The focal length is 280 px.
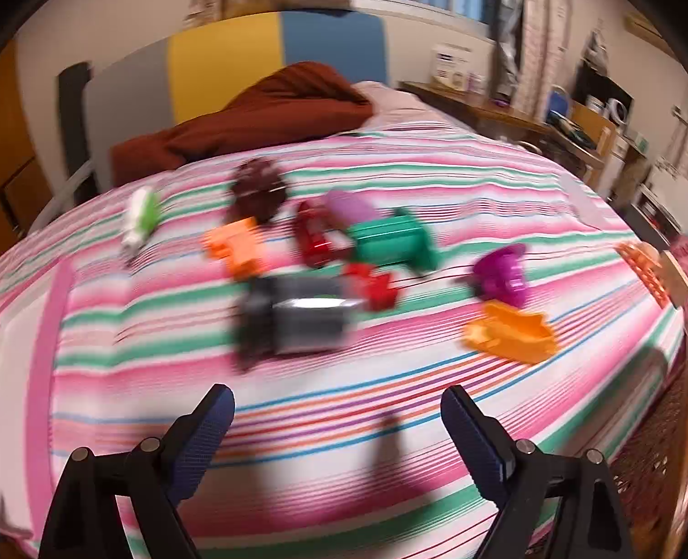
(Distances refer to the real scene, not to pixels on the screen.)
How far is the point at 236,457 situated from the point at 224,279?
5.05 inches

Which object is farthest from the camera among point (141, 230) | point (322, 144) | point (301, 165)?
point (322, 144)

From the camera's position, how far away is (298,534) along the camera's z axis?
0.087 meters

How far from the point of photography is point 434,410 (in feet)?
0.441

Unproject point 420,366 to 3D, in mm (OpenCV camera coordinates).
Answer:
(45, 50, 153)

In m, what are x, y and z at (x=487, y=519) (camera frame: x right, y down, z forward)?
(0.076, 0.119, 0.089)

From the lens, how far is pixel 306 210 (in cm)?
23.1

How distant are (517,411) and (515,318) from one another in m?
0.063

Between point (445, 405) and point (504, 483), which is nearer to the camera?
point (504, 483)

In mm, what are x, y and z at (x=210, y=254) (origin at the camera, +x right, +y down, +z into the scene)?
(-109, -22, 212)

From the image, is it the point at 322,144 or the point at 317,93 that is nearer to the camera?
the point at 322,144

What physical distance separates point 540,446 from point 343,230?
0.678 ft

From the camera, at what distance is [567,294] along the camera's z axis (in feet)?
0.657

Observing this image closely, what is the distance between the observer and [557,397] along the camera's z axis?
0.443ft

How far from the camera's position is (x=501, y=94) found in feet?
3.568

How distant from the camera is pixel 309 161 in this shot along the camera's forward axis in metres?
0.347

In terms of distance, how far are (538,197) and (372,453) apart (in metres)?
0.416

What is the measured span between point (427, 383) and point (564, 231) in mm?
301

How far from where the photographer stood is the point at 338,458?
11.6cm

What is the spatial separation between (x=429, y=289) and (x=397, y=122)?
46.8cm

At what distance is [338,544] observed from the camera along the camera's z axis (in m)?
0.085

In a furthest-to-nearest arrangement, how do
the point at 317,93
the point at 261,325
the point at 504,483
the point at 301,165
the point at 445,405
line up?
1. the point at 317,93
2. the point at 301,165
3. the point at 261,325
4. the point at 445,405
5. the point at 504,483

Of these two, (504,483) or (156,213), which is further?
(156,213)
